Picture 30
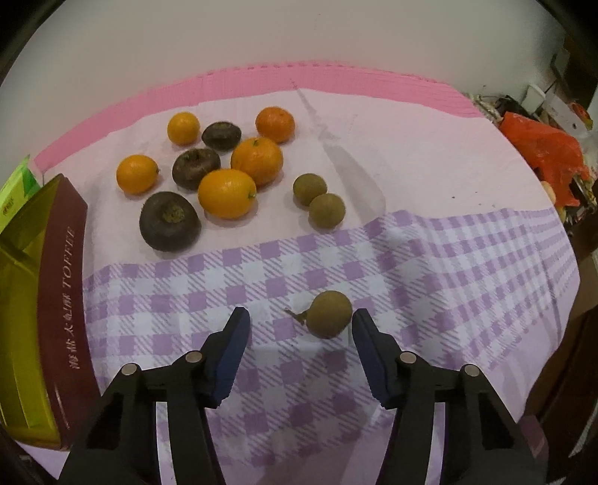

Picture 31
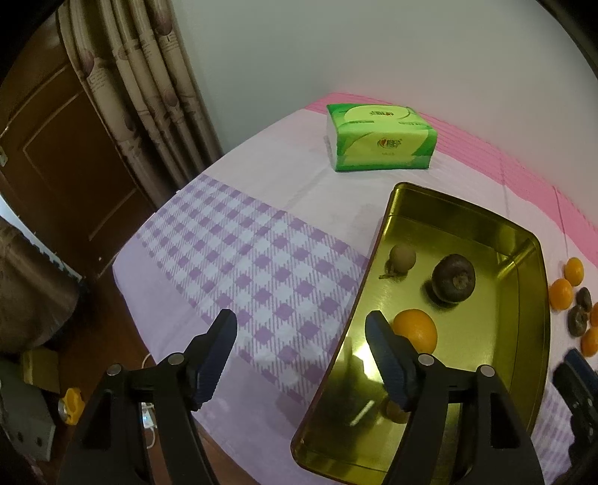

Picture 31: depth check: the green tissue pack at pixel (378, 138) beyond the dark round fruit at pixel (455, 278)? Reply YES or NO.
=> YES.
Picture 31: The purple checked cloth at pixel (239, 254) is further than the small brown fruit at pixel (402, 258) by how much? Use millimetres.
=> 44 mm.
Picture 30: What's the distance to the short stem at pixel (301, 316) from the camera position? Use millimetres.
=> 144 mm.
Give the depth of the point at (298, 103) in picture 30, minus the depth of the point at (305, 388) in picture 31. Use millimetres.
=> 117 mm.
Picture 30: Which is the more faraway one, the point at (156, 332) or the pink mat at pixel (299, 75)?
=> The pink mat at pixel (299, 75).
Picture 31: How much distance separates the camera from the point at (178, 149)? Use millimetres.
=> 830 mm.
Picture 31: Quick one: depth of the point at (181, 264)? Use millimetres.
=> 228 mm.
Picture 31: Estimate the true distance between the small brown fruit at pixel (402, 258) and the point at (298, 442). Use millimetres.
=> 158 mm.
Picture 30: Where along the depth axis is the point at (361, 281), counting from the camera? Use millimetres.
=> 156 mm.
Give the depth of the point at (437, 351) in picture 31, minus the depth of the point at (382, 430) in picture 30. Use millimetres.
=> 41 mm.
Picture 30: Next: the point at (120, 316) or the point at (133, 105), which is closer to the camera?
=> The point at (120, 316).
